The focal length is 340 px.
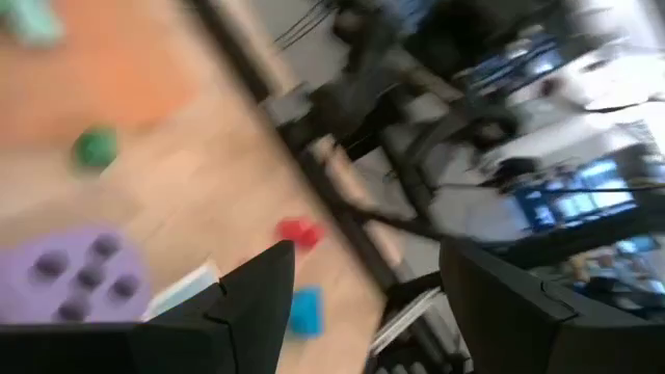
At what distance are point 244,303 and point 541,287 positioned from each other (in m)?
0.06

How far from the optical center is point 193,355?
0.05 metres

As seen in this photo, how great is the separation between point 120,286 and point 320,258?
0.35 meters

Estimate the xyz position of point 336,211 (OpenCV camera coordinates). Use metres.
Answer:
(0.002, 0.039, 0.625)

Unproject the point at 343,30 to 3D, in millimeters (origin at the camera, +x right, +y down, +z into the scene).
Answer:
(7, -129, 271)

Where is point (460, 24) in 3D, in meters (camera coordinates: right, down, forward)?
(0.093, -0.123, 0.247)

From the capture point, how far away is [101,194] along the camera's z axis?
0.33 metres

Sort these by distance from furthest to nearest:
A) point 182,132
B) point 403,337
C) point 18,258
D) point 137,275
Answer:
1. point 403,337
2. point 182,132
3. point 137,275
4. point 18,258

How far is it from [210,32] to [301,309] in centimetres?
48.1

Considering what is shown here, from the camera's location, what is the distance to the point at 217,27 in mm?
591

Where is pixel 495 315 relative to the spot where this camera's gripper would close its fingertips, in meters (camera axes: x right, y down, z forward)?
(0.026, 0.009, -0.035)

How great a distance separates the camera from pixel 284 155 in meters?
0.61

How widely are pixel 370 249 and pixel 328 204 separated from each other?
0.14 meters

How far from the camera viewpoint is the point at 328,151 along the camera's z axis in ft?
2.36

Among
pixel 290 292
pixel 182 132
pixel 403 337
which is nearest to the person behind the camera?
pixel 290 292

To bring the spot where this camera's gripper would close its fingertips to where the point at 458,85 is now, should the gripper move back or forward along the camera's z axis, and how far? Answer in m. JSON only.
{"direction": "forward", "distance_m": 0.163}

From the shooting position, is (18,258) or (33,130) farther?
(33,130)

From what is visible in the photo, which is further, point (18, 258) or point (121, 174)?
point (121, 174)

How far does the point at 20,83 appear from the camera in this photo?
12.55 inches

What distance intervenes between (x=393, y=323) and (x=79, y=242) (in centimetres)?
49.2

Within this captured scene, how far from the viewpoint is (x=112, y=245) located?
0.25m

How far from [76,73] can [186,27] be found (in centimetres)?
22.9

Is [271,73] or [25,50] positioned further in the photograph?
[271,73]

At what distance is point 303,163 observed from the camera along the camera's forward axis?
62.4 centimetres

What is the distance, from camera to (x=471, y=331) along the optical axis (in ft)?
0.28

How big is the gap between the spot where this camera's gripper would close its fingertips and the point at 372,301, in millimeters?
561

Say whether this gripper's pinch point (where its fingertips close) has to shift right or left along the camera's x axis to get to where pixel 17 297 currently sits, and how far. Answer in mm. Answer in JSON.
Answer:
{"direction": "left", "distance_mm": 198}
